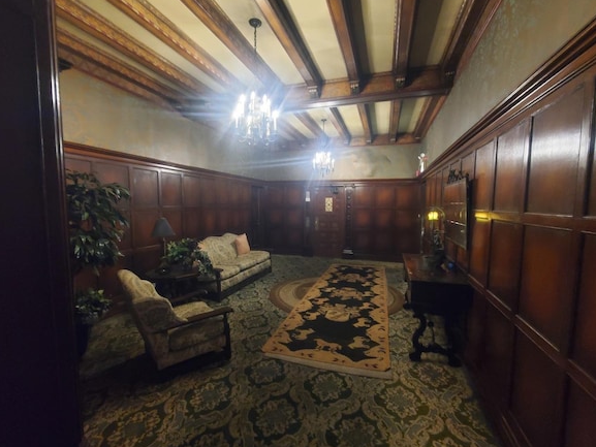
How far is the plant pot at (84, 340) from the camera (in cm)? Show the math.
Opposite edges: (84, 323), (79, 358)
Actual size ≈ 34.3 cm
Size in pixels = √((84 − 79)² + (358 − 323)²) = 35 px
Focal length ≈ 250 px
Distance = focal length × actual size / size in pixels = 250 × 34.3 / 35 = 245.0 cm
